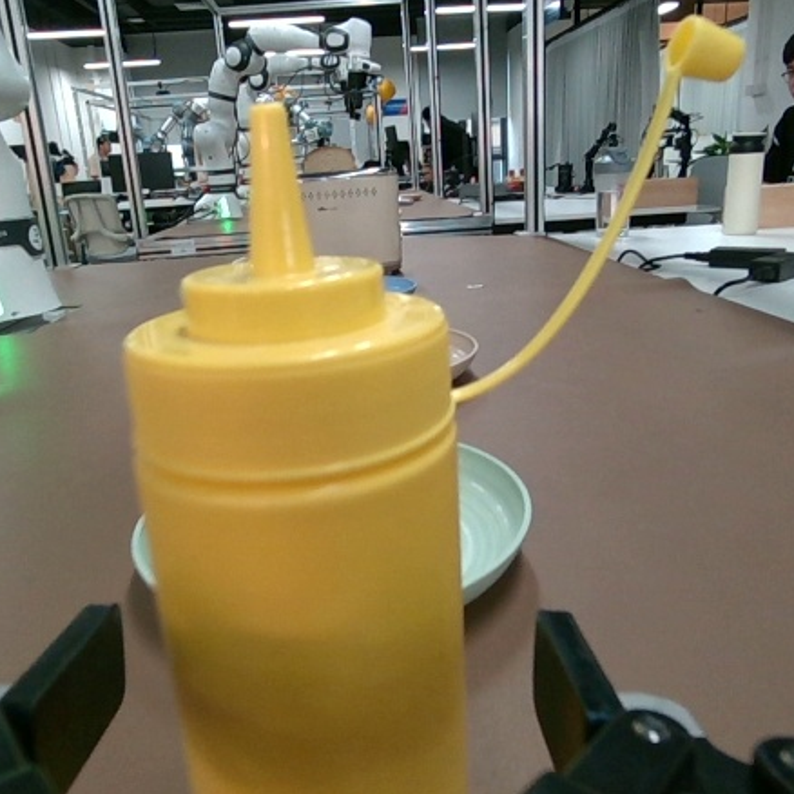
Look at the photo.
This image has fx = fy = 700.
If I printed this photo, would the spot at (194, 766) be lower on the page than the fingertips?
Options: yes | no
yes
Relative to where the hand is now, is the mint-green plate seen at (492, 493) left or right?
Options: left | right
right
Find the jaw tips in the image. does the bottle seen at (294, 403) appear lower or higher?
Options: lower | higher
higher
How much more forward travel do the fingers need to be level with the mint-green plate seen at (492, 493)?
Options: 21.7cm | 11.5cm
21.7cm
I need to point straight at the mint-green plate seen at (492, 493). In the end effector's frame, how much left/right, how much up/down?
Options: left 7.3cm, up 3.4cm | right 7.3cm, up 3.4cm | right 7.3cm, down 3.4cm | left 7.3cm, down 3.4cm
right 7.3cm, down 3.4cm
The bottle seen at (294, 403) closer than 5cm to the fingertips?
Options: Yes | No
No
